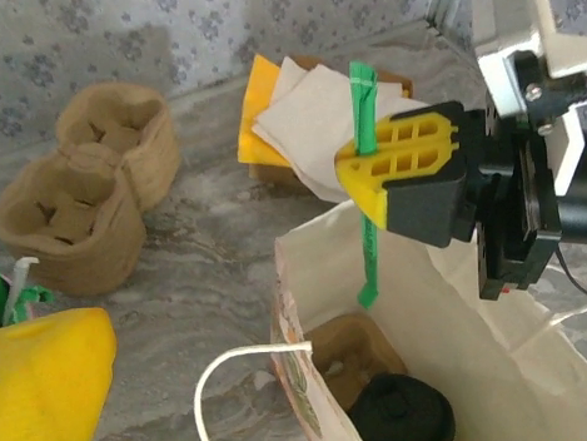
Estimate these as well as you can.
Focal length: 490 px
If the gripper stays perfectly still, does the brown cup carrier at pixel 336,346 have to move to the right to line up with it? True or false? true
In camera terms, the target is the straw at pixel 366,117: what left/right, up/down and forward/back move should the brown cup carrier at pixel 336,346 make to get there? 0.019 metres to the right, then 0.220 metres up, then 0.283 metres back
